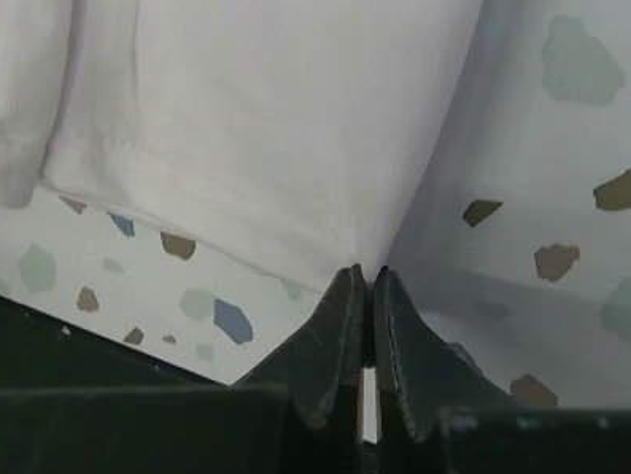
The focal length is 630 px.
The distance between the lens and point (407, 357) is 9.2 cm.
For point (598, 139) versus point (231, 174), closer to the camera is point (598, 139).
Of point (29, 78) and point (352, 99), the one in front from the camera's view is point (352, 99).
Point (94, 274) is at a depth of 21.3 cm.
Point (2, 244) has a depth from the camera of 22.8 cm.
